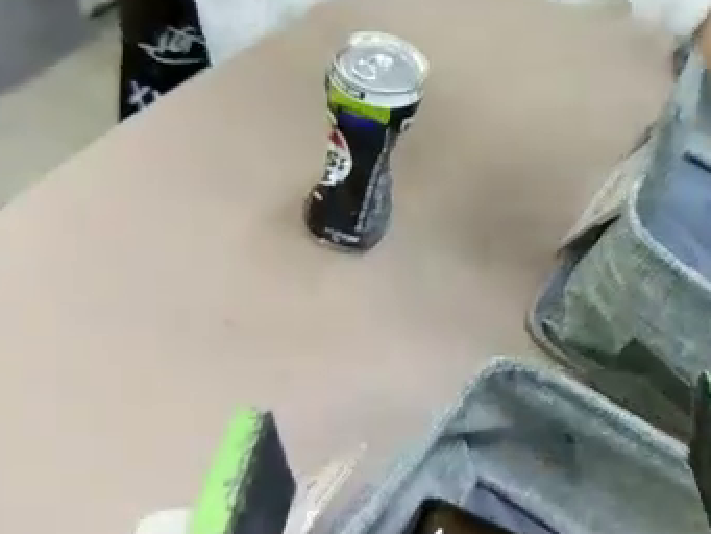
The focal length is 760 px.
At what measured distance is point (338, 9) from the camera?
2.125 feet

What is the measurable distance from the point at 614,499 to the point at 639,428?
2.48 inches

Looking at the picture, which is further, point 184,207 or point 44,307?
point 184,207

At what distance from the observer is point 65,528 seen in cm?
34.7

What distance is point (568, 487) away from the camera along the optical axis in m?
0.388

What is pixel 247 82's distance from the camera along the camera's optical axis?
1.869 ft

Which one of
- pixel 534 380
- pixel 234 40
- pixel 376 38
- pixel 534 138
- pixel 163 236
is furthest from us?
pixel 234 40

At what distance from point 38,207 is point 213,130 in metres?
0.138

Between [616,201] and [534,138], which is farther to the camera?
[534,138]

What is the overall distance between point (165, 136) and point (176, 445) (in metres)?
0.232

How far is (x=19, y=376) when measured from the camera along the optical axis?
393 mm

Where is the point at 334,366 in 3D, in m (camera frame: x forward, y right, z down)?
(0.430, -0.012, 0.056)

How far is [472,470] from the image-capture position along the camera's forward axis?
0.389 meters

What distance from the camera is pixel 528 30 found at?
0.678 metres

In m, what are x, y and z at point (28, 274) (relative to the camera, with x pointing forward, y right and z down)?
(0.433, -0.200, 0.007)

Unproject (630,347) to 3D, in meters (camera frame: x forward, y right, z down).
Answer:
(0.398, 0.151, 0.046)

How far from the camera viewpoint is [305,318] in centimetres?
44.6

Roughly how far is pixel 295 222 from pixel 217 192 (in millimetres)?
56

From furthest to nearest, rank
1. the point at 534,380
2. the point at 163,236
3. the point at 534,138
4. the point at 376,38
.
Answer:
the point at 534,138
the point at 163,236
the point at 376,38
the point at 534,380

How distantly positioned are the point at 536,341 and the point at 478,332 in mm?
37

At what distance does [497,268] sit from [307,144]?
161 millimetres

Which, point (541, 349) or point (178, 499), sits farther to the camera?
point (541, 349)

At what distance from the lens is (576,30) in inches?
27.26
